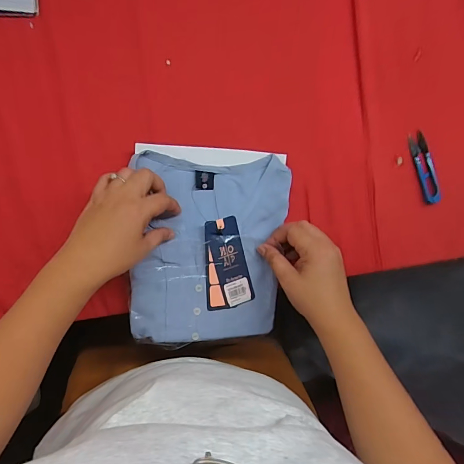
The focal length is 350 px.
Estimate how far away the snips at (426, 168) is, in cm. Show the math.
Edge pixels: (416, 133), (435, 204)
Real size ≈ 10.5 cm
Apparent size = √((435 − 416)² + (204 − 133)²) = 73 px
Depth = focal length × real size / apparent size = 350 × 10.5 / 73 = 50.3 cm
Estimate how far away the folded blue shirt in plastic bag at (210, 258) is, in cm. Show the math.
Edge pixels: (157, 147), (157, 345)
Real size ≈ 26.9 cm
Apparent size = 345 − 147 = 198 px
Depth = focal length × real size / apparent size = 350 × 26.9 / 198 = 47.6 cm
